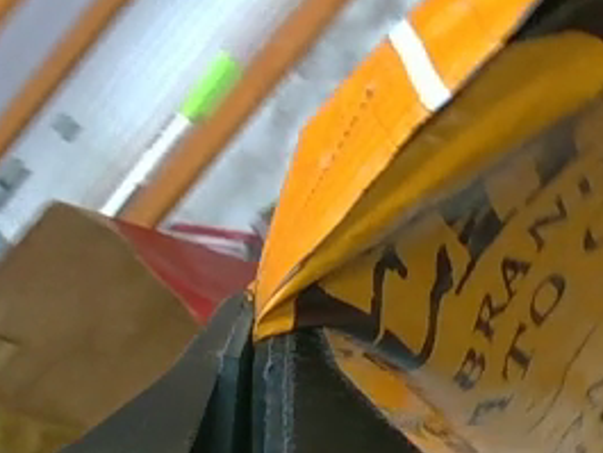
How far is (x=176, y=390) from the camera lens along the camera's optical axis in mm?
99

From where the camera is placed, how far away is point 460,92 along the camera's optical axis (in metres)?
0.116

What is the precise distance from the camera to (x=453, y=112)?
11.7 cm

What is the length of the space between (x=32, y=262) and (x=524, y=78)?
350mm

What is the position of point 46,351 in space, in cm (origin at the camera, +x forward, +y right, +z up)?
(47.2, -13.4, -6.6)

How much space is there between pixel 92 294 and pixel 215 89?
0.425 feet

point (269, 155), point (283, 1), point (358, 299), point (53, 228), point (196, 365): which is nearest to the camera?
point (196, 365)

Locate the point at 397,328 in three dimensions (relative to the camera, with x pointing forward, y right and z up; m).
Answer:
(0.138, 0.015, -0.016)

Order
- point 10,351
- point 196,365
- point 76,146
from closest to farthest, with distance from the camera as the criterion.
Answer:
point 196,365 < point 10,351 < point 76,146

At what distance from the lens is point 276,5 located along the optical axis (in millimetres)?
494

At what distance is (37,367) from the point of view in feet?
1.558

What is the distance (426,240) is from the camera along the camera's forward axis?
0.131 meters

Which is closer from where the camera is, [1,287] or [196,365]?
[196,365]

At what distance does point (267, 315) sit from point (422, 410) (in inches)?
1.74

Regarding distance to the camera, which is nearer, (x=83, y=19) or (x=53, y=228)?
(x=53, y=228)

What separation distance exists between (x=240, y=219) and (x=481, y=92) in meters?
0.542

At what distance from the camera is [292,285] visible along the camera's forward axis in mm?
122

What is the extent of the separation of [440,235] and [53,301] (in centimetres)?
35.1

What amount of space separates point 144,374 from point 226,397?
44.6 centimetres

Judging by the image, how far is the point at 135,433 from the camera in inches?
3.42

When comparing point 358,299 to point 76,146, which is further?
point 76,146

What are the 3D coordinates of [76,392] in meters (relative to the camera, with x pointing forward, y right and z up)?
(0.504, -0.127, -0.093)

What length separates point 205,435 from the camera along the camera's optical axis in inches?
3.43
